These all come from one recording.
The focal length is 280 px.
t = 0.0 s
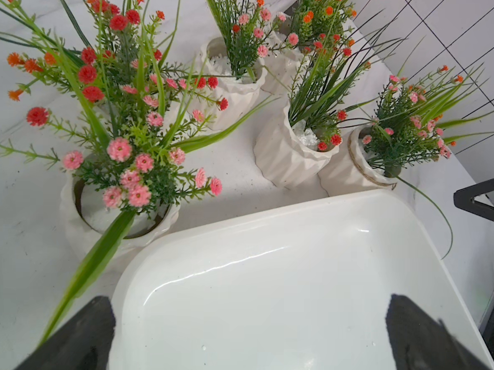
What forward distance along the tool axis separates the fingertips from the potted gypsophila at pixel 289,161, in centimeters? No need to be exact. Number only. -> 23
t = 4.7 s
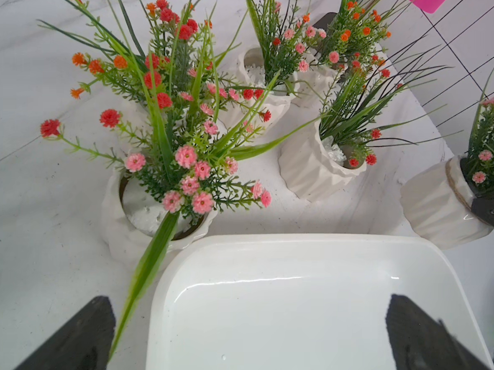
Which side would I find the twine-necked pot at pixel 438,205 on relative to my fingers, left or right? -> right
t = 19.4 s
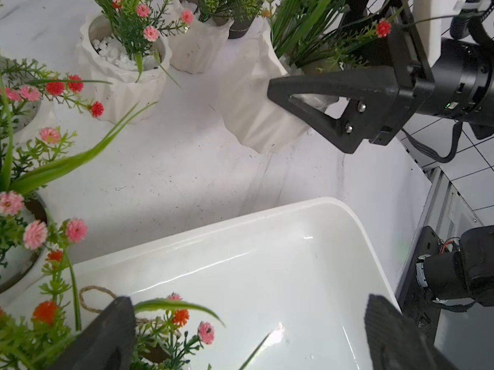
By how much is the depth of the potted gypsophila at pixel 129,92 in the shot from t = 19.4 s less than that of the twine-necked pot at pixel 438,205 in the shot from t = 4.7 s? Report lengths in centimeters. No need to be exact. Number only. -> 5
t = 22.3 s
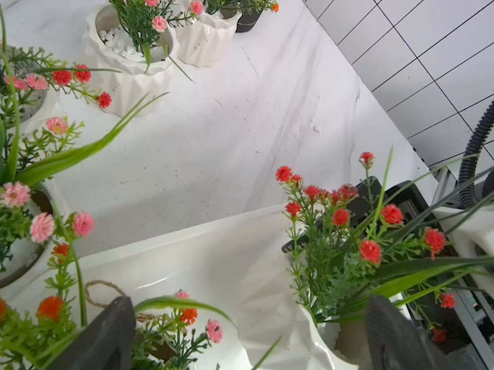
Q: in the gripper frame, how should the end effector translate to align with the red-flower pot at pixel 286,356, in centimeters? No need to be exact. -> 3 right / 11 down
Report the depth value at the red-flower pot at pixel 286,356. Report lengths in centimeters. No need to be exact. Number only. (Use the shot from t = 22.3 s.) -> 18
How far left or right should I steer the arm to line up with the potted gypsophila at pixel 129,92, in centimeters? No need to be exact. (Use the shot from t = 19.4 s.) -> 11 left
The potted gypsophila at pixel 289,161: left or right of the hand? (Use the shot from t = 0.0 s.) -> right
